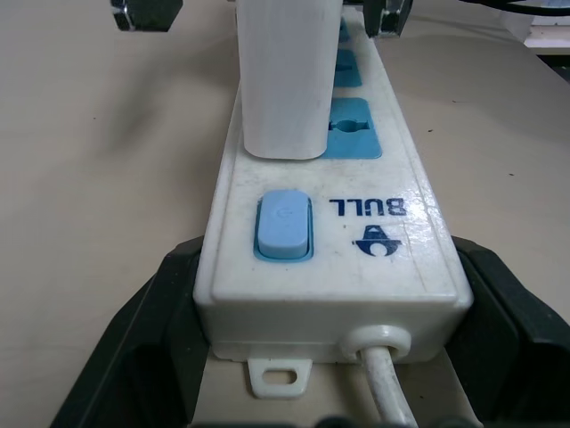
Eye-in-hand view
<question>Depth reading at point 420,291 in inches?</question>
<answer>Point 420,291 sits about 2.7 inches away.</answer>
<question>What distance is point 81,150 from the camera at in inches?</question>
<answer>6.0 inches.</answer>
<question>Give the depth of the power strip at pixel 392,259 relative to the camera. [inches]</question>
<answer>I'd estimate 2.9 inches.</answer>
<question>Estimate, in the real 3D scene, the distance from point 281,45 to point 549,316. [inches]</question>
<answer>My estimate is 2.9 inches.</answer>
